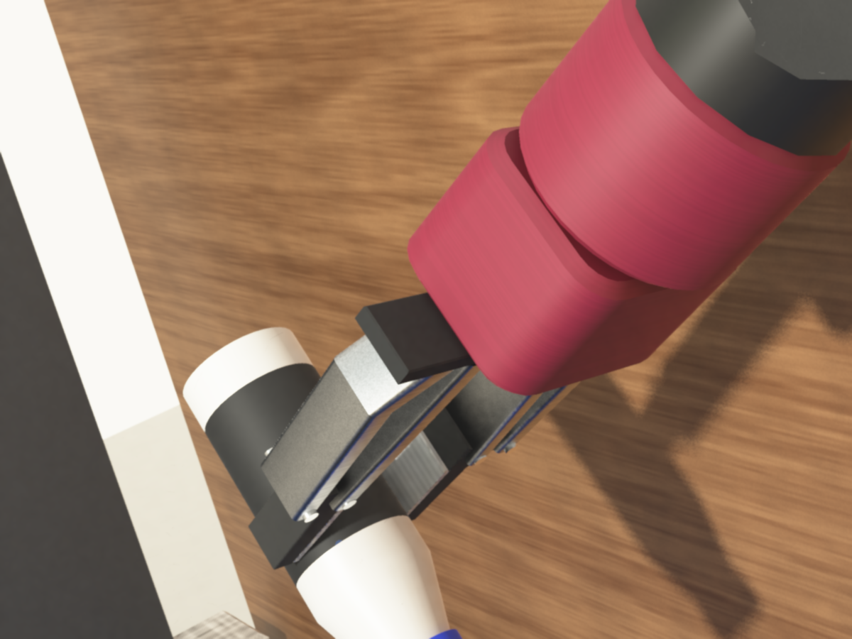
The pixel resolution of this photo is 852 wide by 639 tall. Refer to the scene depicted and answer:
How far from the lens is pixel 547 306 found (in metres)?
0.411

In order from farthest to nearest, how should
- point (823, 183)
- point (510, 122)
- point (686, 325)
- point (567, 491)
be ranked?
point (567, 491), point (510, 122), point (686, 325), point (823, 183)

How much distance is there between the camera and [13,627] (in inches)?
41.48

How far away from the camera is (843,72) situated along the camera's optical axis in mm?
344

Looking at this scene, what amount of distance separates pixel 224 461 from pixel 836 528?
0.222m

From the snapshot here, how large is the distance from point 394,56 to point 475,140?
5.9 centimetres

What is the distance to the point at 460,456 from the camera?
1.721 feet

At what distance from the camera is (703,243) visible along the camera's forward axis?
1.309ft

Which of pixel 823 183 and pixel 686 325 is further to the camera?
pixel 686 325

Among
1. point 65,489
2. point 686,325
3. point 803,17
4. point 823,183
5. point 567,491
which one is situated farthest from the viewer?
point 65,489

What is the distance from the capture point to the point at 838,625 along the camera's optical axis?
24.27 inches

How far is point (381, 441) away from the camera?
0.469m

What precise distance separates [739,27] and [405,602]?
0.731 ft

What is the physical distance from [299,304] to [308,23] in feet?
0.603

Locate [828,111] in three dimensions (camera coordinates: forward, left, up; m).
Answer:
(0.372, -0.090, 0.046)

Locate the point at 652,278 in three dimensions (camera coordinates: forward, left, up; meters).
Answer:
(0.407, -0.056, 0.010)

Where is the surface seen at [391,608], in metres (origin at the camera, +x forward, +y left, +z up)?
(0.508, 0.011, -0.088)

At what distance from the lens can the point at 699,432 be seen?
0.641 m

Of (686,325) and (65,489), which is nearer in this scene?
(686,325)

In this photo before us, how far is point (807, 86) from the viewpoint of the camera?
0.366 m

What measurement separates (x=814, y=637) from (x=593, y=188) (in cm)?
30.0

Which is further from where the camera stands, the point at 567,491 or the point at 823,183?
the point at 567,491

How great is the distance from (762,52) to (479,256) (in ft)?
0.314
